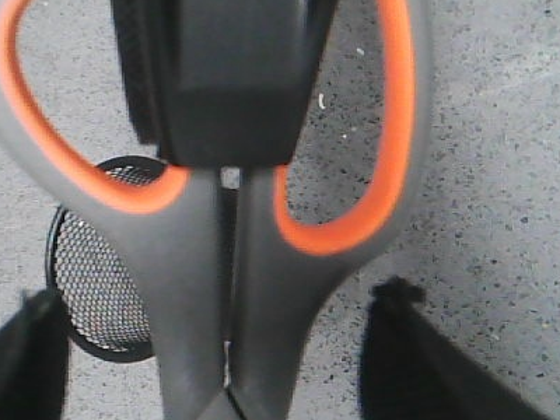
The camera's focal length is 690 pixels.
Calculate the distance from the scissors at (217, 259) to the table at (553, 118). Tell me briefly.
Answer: Around 0.243 m.
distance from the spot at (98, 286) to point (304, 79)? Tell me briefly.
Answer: Looks like 0.249 m.
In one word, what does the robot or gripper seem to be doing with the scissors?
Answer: Moving
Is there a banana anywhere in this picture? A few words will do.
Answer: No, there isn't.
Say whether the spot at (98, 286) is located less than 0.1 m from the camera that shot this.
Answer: No.
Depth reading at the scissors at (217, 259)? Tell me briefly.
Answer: 0.125 m or so.
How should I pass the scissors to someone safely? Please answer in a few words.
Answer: Handles first, blades closed.
